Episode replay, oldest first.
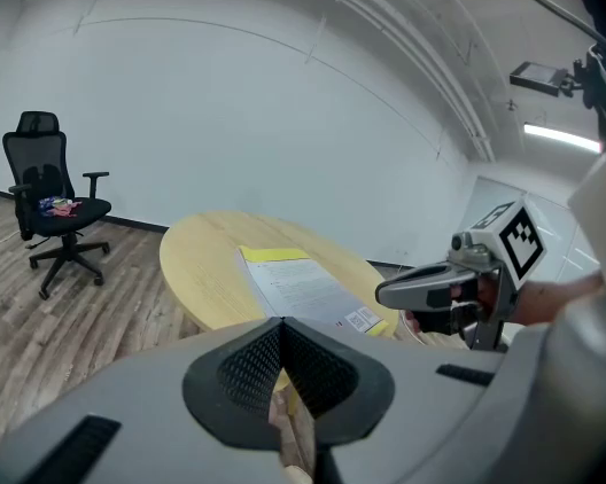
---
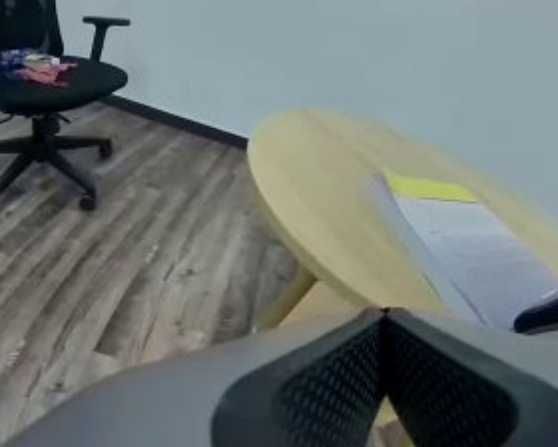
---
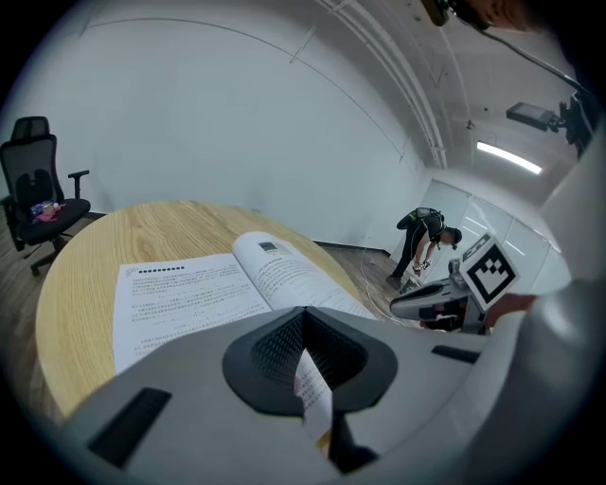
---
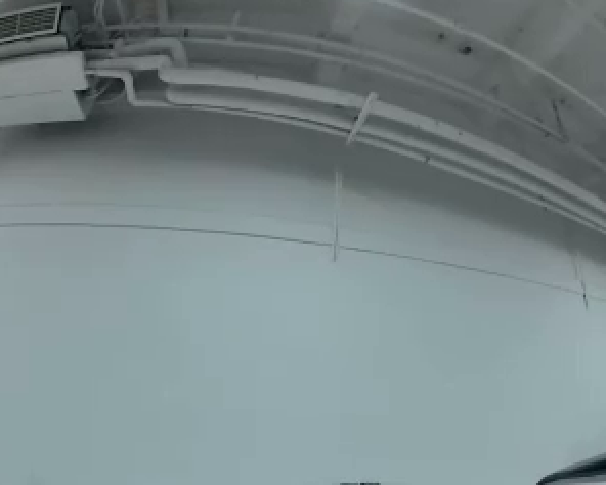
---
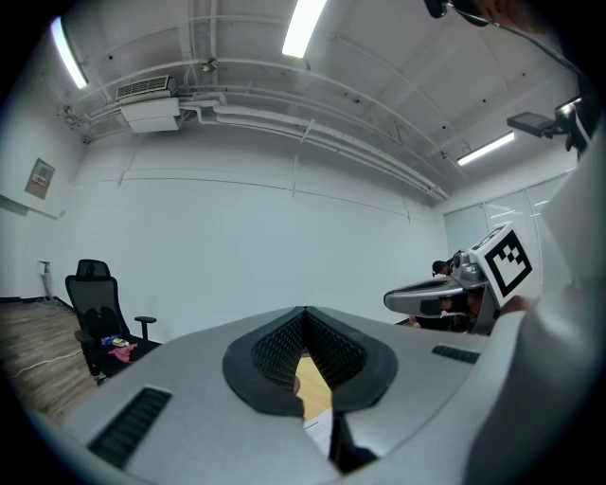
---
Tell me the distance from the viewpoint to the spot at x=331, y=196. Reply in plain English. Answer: Approximately 205.7cm.
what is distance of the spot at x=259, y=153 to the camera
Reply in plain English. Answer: It's roughly 181.8cm from the lens.
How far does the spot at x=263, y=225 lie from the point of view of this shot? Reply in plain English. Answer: Roughly 167.1cm.
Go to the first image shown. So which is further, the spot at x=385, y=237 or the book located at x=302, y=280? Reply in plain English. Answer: The spot at x=385, y=237.
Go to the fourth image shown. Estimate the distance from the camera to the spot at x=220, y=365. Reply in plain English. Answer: The depth is 154.1cm.
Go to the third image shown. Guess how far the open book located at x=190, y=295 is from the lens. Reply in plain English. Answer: About 13.4cm.
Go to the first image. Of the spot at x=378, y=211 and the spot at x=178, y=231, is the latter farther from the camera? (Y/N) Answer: N
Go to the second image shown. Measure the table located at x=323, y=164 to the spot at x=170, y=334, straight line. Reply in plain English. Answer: Estimated: 77.8cm.
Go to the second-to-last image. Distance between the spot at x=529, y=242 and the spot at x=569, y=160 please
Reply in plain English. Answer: I get 106.9cm.
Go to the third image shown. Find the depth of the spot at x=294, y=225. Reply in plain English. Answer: It's roughly 196.0cm from the lens.
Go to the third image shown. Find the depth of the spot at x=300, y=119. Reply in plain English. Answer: 126.8cm.
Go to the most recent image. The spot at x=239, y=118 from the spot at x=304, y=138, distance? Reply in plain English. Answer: That's roughly 82.0cm.
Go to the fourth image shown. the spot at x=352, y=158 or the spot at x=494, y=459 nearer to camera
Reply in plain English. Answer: Going with the spot at x=494, y=459.
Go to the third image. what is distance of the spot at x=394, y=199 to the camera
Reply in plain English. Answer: I'd say 278.7cm.
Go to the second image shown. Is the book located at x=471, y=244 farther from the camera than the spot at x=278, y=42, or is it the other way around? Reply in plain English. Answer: I think the spot at x=278, y=42.
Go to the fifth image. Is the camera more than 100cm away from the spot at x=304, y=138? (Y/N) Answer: Y
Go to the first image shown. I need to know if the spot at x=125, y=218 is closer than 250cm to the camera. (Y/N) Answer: Y
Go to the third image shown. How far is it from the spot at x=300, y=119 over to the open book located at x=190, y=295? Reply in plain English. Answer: That's roughly 177.1cm.
